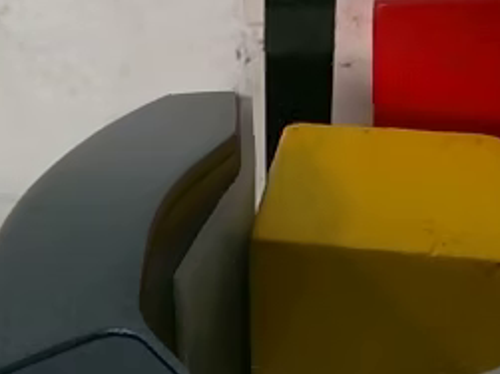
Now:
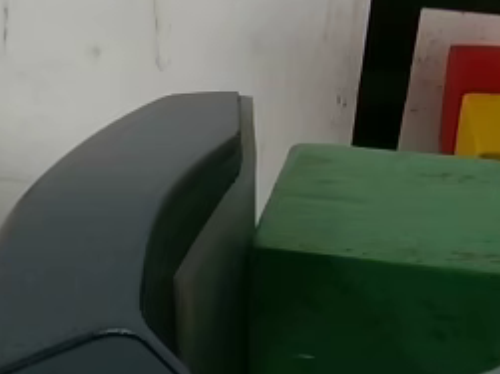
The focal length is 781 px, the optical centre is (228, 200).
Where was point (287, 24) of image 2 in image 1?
out of view
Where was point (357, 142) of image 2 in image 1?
[274, 116]
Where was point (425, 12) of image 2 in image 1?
out of view
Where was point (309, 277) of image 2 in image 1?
moved
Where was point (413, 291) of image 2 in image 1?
moved
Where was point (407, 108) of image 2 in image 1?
[339, 62]
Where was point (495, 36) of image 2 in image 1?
out of view
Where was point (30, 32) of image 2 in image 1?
out of view
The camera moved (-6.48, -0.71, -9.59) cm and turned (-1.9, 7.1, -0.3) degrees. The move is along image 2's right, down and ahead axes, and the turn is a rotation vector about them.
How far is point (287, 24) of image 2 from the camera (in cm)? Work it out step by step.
Same point in image 1: out of view, so can't triangulate
Depth by eye ≈ 28.7 cm
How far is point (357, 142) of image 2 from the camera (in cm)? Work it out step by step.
Same point in image 1: (274, 116)
Lens distortion: small
Corrected for the turn = (274, 116) rotated by (1.9, -7.1, 0.3) degrees = (178, 90)
Shift in x = 178 − 357 = -179 px
Pixels from centre = 178 − 228 = -50 px
Depth = (focal length × move right − pixels from centre × move ahead) / shift = (781 × (-6.48) − (-50) × (-9.59)) / (-179) = (-5060.88 − 479.5) / (-179) = -5540.38 / (-179) = 31.0 cm
